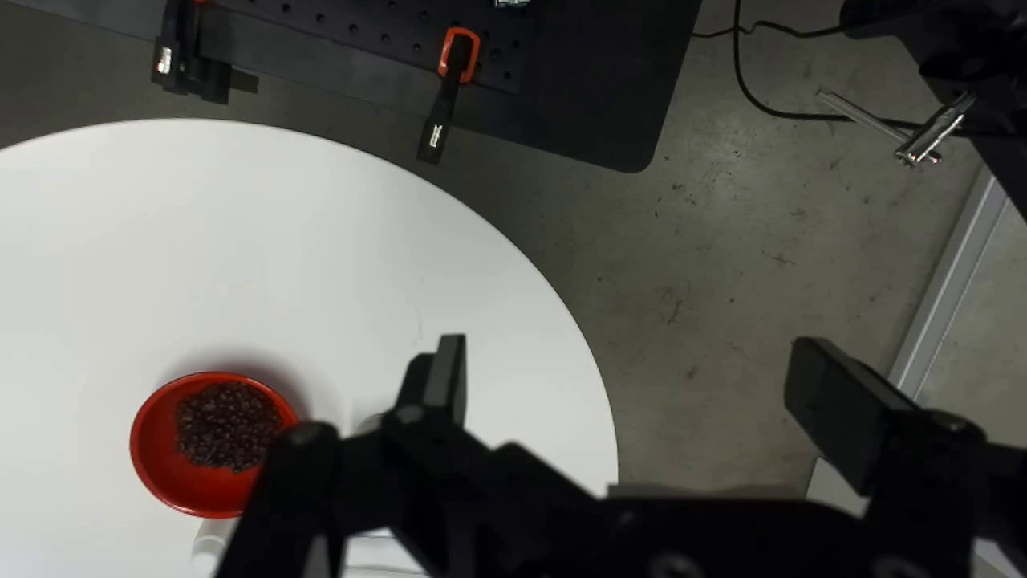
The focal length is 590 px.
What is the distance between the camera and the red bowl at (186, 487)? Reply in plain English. Relative to the camera, the red bowl at (186, 487) sits at a depth of 24.1 inches.
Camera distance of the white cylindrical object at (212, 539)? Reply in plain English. The camera sees the white cylindrical object at (212, 539) at a depth of 24.4 inches.
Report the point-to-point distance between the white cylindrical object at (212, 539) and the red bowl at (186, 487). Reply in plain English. Measured in 3D, the distance from the white cylindrical object at (212, 539) to the red bowl at (186, 487) is 2.4 inches.
